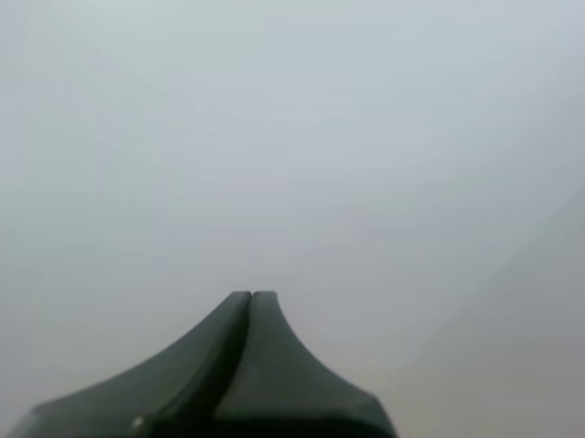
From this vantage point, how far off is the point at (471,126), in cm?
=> 49.2 centimeters.
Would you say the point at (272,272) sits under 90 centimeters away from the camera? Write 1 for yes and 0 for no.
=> 1
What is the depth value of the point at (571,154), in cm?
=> 48.5 centimeters.
